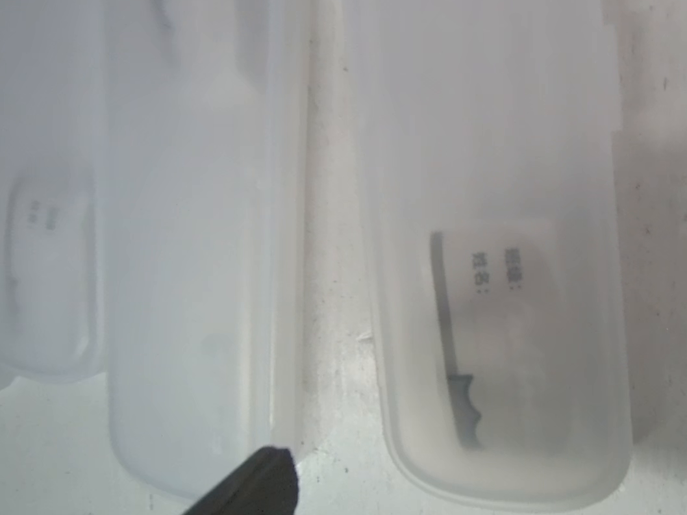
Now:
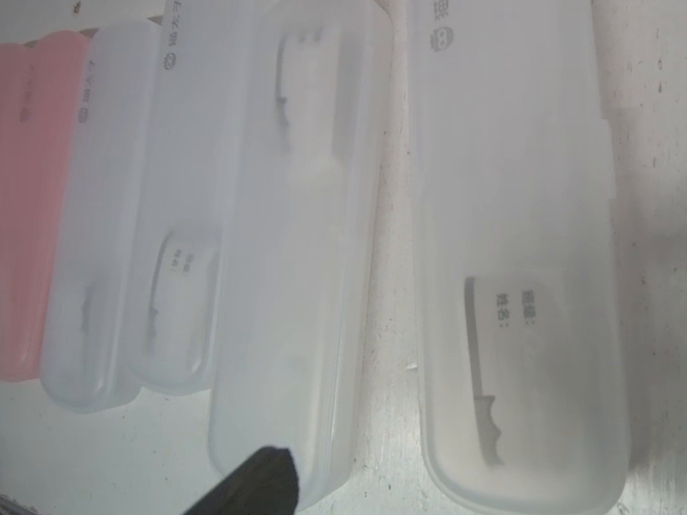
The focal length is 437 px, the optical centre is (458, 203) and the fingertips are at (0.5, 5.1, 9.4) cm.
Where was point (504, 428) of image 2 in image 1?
[484, 410]
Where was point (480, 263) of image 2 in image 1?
[449, 215]
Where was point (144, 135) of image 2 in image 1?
out of view
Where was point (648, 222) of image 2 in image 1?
[656, 159]
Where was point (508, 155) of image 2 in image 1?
[483, 72]
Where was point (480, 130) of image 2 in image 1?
[443, 37]
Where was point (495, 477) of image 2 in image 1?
[474, 463]
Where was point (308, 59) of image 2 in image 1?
out of view
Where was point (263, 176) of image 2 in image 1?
[143, 101]
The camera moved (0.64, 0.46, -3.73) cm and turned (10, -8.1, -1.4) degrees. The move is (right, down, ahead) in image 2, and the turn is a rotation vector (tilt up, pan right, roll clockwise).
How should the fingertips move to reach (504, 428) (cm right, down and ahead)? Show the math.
Same point in image 1: (484, 410)
Lens distortion: small
Corrected for the turn = (484, 410) rotated by (-10, 8.1, 1.4) degrees = (547, 520)
Shift in y = 520 - 428 = 92 px
Pixels from centre = 520 - 203 = 317 px
Depth = (focal length * move down - pixels from centre * move ahead) / shift = (437 * 0.46 - 317 * (-3.73)) / 92 = (201.02 - (-1182.41)) / 92 = 1383.43 / 92 = 15.0 cm
Right of the camera: about 1.6 cm
Down from the camera: about 7.2 cm
Offset = (right, down, depth) - fingertips = (1.6, 7.2, 15.0) - (0.5, 5.1, 9.4) = (1.1, 2.1, 5.6) cm
Between the fingers? no
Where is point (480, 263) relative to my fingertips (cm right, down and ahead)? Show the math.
Same point in image 1: (449, 215)
Lens distortion: small, but non-square pixels can throw off triangulation
Depth by eye: about 15.7 cm
Right of the camera: about 0.8 cm
Down from the camera: about 2.0 cm
Offset = (right, down, depth) - fingertips = (0.8, 2.0, 15.7) - (0.5, 5.1, 9.4) = (0.3, -3.1, 6.3) cm
Between the fingers? no
